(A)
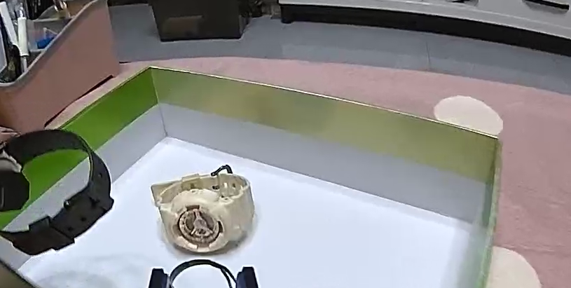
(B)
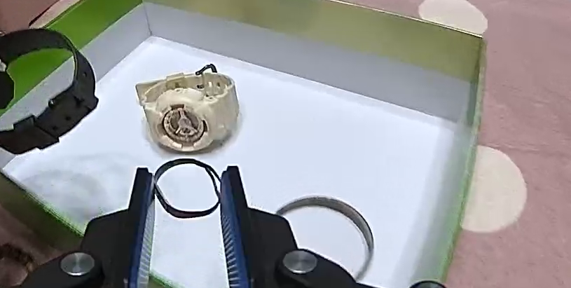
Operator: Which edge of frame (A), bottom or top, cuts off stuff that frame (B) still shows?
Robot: bottom
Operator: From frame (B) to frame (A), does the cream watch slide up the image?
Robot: no
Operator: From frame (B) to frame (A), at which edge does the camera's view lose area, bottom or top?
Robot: bottom
